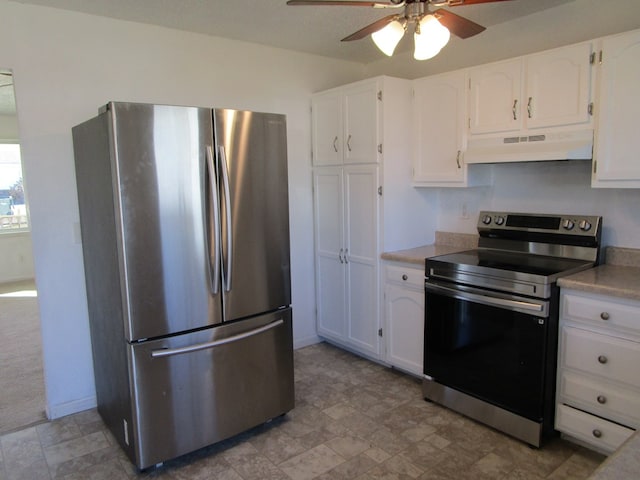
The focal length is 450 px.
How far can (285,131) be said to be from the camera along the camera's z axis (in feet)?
8.46

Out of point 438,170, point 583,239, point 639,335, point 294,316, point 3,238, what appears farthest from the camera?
point 3,238

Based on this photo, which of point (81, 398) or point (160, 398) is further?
point (81, 398)

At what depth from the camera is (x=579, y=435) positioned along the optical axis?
2.31 metres

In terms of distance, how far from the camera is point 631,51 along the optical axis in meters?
2.21

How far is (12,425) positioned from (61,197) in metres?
1.42

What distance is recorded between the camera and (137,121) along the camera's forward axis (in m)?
2.09

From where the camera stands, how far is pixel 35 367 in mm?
3582

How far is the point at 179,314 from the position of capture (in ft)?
7.37

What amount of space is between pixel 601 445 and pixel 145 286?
2.37m

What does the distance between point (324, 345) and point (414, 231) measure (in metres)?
1.32

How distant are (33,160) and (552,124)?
9.89 ft

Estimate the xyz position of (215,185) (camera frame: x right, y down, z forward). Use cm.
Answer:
(-53, -28, 229)

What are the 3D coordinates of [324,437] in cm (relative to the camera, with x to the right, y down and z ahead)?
(3, 113, 257)

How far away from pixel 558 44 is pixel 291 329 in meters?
2.41

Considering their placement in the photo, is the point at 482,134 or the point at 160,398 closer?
the point at 160,398

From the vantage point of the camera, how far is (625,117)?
227 cm

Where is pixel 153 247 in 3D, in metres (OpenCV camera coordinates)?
(-0.80, 0.04, 2.16)

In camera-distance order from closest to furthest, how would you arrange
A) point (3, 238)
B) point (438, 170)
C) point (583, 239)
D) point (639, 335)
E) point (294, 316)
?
point (639, 335) < point (583, 239) < point (438, 170) < point (294, 316) < point (3, 238)

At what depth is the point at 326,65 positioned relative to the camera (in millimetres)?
3879

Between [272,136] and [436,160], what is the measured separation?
1260 millimetres

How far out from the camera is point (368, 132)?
3.22 m

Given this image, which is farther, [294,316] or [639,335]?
[294,316]
